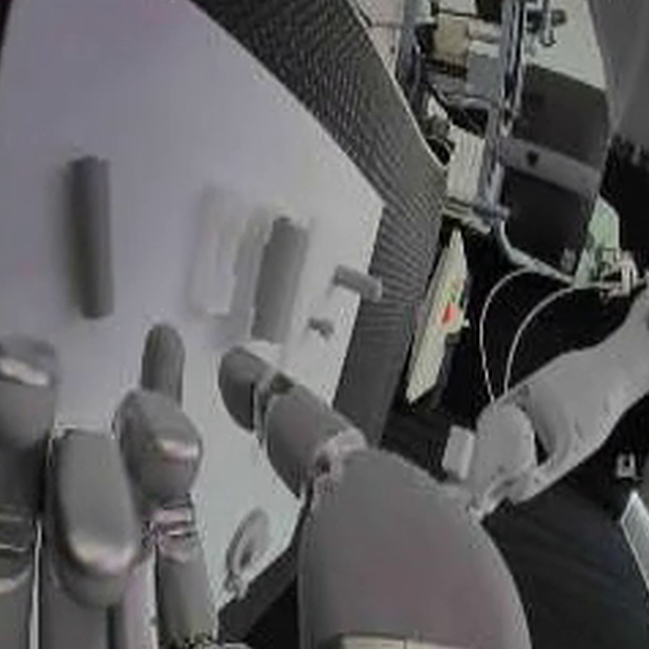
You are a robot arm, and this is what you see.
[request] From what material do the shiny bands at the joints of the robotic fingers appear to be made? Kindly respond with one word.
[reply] Metal
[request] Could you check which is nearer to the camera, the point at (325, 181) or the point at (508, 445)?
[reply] point at (325, 181)
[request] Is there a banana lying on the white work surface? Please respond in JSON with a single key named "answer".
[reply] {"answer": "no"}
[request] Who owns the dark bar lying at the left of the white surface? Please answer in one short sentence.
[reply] The owner of the bar cannot be determined from the photo.
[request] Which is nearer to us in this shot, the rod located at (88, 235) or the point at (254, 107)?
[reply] rod located at (88, 235)
